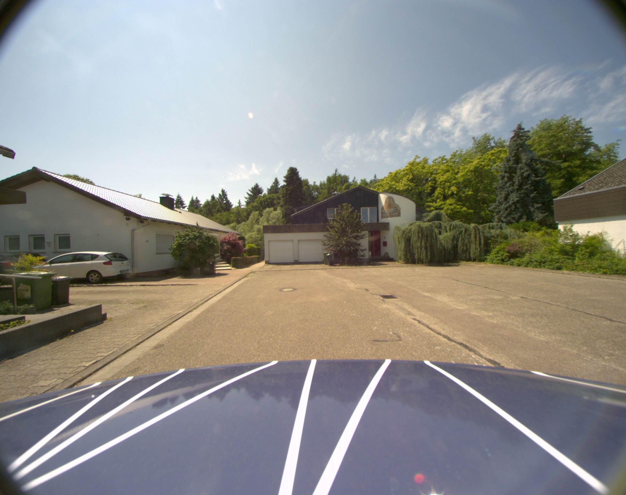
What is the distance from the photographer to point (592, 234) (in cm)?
1253

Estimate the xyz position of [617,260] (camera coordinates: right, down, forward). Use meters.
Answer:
(13.11, 0.45, 9.49)

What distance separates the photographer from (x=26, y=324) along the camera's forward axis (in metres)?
4.34

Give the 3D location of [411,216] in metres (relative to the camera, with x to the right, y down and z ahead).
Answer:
(9.05, -3.12, 20.37)

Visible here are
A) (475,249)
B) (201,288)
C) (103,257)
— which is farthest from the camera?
(475,249)

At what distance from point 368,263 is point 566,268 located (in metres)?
11.6

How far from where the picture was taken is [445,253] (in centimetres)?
1682

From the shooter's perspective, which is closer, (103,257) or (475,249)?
(103,257)

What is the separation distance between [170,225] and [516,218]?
3741cm

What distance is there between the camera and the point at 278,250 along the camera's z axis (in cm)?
2055

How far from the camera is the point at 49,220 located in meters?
13.0

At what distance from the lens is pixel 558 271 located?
11.1 m

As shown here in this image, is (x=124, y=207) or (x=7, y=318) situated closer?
(x=7, y=318)

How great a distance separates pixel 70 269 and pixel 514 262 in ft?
79.9

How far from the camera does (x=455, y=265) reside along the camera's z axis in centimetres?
1595

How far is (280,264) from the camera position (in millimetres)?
20296

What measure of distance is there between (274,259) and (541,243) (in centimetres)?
1848

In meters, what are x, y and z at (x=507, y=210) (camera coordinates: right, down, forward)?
(24.89, -5.11, 28.36)

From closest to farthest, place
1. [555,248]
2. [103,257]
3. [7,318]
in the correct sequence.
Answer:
[7,318], [103,257], [555,248]

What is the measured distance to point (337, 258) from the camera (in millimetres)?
20336

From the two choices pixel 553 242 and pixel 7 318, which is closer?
pixel 7 318

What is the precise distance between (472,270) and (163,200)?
2685 cm

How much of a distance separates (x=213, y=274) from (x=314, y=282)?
6.82 metres
